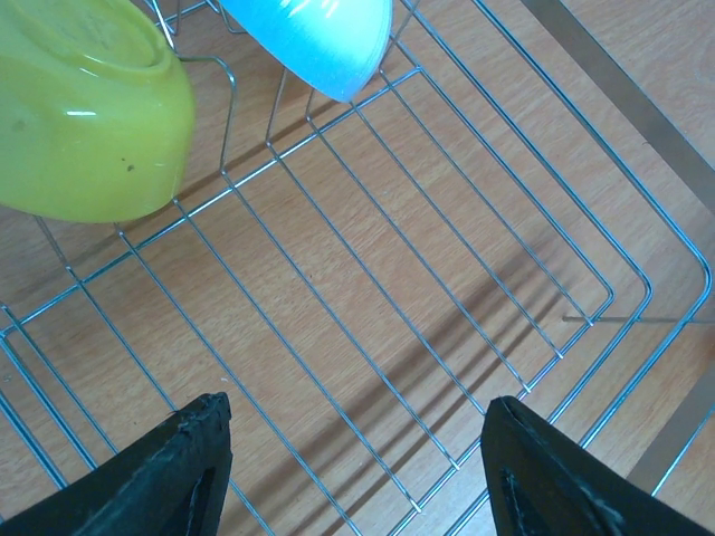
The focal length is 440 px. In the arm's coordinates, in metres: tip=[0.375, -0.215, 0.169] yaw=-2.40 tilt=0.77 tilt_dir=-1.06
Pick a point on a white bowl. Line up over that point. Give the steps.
White bowl: pixel (313, 39)
Spot straight below the gripper: (296, 403)
Offset right in the image ≈ -0.009 m (measured parallel to the ground, though from here the point appears right of the landing spot)
Offset up in the image ≈ 0.153 m
Image right, in the arm's axes = (cos(yaw), sin(yaw)) = (cos(-2.40), sin(-2.40)) = (-0.737, -0.675)
Image up, in the arm's axes = (-sin(yaw), cos(yaw)) = (0.675, -0.737)
Move = offset right × image right + offset up × image up = -0.009 × (-0.737, -0.675) + 0.153 × (0.675, -0.737) = (0.110, -0.107) m
Target = tip + move = (0.375, -0.215) + (0.110, -0.107) = (0.485, -0.322) m
Length of the move = √(0.110² + (-0.107)²) = 0.153 m
Lined up to begin with (within 0.02 m)? 0.153 ≥ 0.02, so no
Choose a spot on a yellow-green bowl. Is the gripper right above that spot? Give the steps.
Yellow-green bowl: pixel (84, 112)
Spot straight below the gripper: (296, 403)
Offset right in the image ≈ -0.086 m
Offset up in the image ≈ 0.096 m
Image right, in the arm's axes = (cos(yaw), sin(yaw)) = (cos(-2.40), sin(-2.40)) = (-0.737, -0.675)
Image up, in the arm's axes = (-sin(yaw), cos(yaw)) = (0.675, -0.737)
Move = offset right × image right + offset up × image up = -0.086 × (-0.737, -0.675) + 0.096 × (0.675, -0.737) = (0.128, -0.013) m
Target = tip + move = (0.375, -0.215) + (0.128, -0.013) = (0.503, -0.228) m
Length of the move = √(0.128² + (-0.013)²) = 0.129 m
Lined up (within 0.02 m)? 0.129 ≥ 0.02, so no
